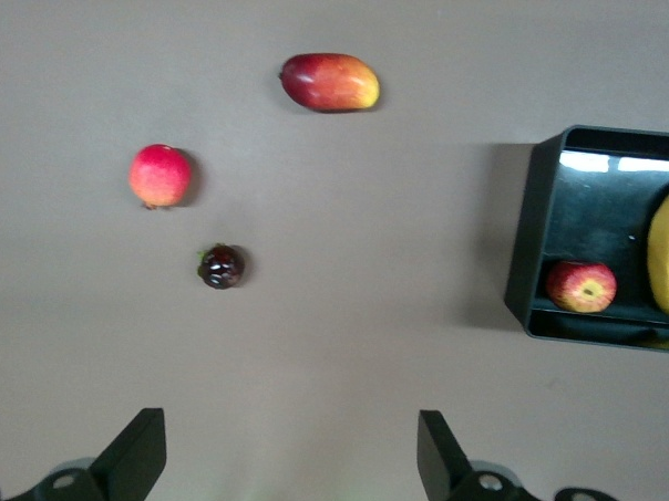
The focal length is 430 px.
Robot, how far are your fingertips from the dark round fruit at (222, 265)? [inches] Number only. 16.9
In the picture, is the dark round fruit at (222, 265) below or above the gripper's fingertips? above
